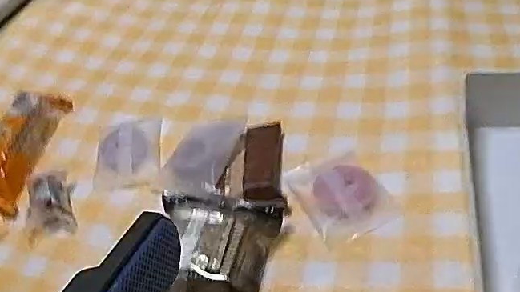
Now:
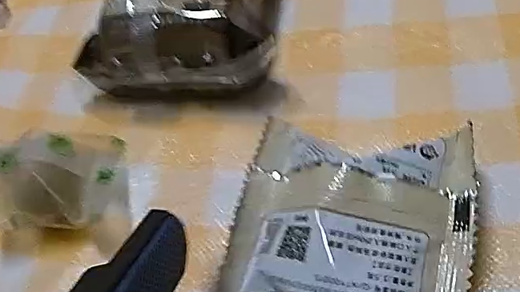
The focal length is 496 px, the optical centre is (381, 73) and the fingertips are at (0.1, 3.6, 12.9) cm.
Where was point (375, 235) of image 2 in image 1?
out of view
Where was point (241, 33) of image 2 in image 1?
[238, 291]
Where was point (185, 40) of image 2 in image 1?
[204, 289]
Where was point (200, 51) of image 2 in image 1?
out of view
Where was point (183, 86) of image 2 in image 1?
out of view
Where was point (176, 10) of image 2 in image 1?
[200, 271]
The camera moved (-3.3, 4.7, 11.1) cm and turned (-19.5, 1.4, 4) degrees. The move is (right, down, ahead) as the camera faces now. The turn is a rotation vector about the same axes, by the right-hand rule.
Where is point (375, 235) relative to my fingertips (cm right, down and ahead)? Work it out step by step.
In image 1: out of view, so can't triangulate
Depth ≈ 11.2 cm
Right of the camera = (x − centre x) × depth ÷ focal length = (375 − 381) × 11.2 ÷ 496 = -0.1 cm
Down from the camera = (y − centre y) × depth ÷ focal length = (235 − 73) × 11.2 ÷ 496 = 3.7 cm
From the fingertips = (right, down, depth) − fingertips = (-0.1, 3.7, 11.2) − (0.1, 3.6, 12.9) = (-0.2, 0.1, -1.7) cm
Is that point where the fingertips would close? yes
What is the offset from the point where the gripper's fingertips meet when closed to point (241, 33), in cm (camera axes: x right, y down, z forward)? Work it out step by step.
In image 1: (238, 291)
Lens distortion: too large to triangulate
Depth ≈ 15.1 cm
Right of the camera ≈ -4.4 cm
Down from the camera ≈ -1.3 cm
From the fingertips = (right, down, depth) − fingertips = (-4.4, -1.3, 15.1) − (0.1, 3.6, 12.9) = (-4.5, -4.9, 2.2) cm
Is that point where the fingertips would close? no
